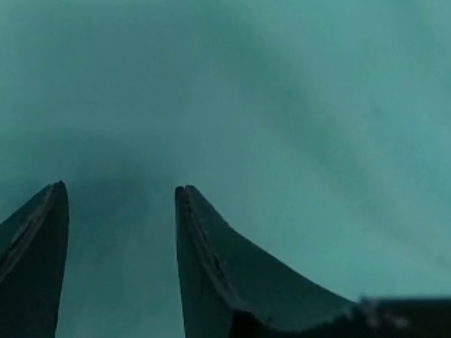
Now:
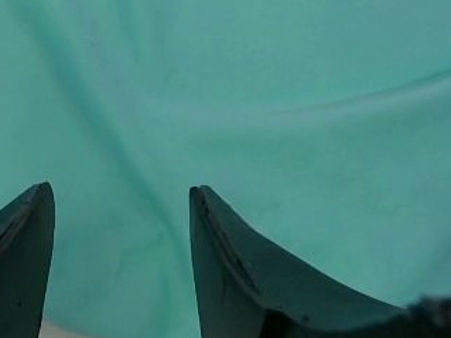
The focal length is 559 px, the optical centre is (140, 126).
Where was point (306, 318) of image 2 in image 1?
on the gripper
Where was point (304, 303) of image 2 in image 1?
on the gripper
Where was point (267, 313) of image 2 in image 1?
on the gripper
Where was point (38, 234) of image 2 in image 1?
on the gripper
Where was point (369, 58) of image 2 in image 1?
out of view
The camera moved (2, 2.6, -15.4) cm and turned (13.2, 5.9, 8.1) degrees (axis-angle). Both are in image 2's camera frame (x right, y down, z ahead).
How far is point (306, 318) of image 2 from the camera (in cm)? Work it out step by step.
In image 1: it moves with the camera, so can't triangulate
Depth ~ 6.3 cm
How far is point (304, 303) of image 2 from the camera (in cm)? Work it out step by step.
In image 1: it moves with the camera, so can't triangulate
Depth ~ 7.2 cm
